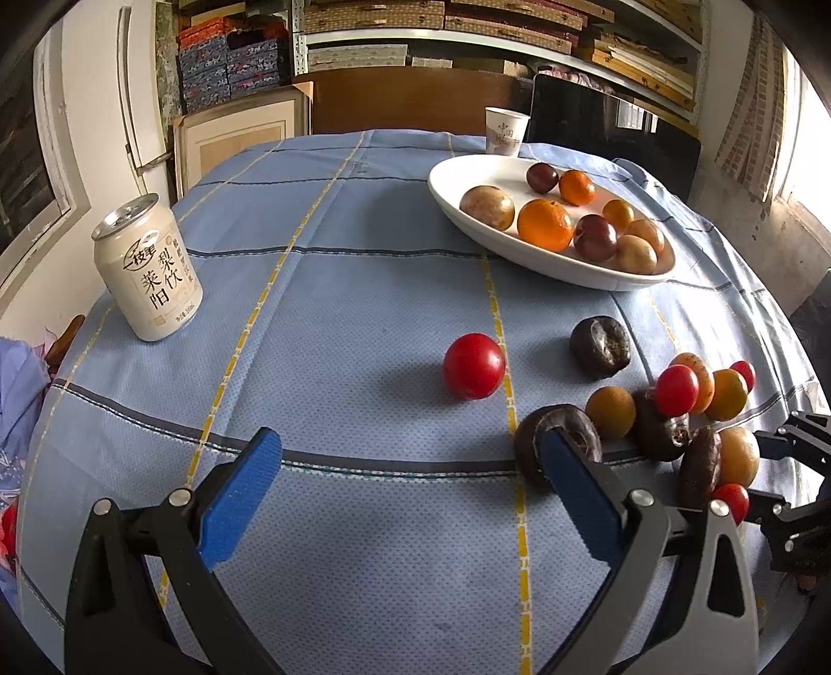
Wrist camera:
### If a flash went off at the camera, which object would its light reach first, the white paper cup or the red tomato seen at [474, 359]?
the red tomato

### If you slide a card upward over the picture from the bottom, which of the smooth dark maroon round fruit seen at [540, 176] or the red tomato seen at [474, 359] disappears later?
the smooth dark maroon round fruit

